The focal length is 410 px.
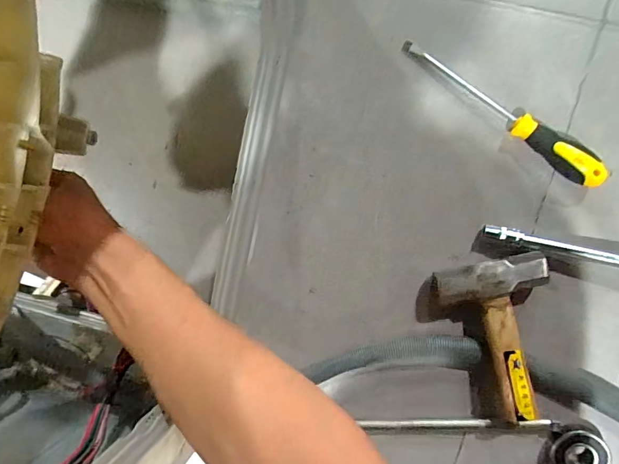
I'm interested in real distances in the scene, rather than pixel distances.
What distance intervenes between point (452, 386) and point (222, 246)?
12.26 inches

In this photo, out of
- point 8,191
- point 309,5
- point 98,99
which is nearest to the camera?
point 8,191

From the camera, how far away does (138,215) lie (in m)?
0.52

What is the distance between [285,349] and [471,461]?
0.25 metres

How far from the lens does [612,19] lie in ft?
1.33

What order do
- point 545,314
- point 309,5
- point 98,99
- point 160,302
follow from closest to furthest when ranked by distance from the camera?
point 160,302 < point 545,314 < point 309,5 < point 98,99

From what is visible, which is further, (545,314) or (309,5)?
(309,5)

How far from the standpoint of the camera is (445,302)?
0.45m

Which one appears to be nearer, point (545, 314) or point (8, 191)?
point (8, 191)

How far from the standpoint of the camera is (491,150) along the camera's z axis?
0.44 meters

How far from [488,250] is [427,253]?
0.06 meters

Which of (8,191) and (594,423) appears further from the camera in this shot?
(594,423)

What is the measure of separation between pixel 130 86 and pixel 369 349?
0.43 metres

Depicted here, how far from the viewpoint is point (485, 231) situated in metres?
0.44

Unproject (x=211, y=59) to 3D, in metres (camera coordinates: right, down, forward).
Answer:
(-0.116, -0.205, 0.488)

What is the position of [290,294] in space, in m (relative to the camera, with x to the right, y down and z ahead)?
(-0.022, 0.075, 0.491)

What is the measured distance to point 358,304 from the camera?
18.83 inches

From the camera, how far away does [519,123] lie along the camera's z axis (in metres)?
0.42

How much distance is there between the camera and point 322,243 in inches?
19.13

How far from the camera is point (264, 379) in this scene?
25.1 cm

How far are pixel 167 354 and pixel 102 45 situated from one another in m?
0.43

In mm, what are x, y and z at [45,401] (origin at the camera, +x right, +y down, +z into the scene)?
(-321, 206, 506)

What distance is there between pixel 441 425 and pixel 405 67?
411mm
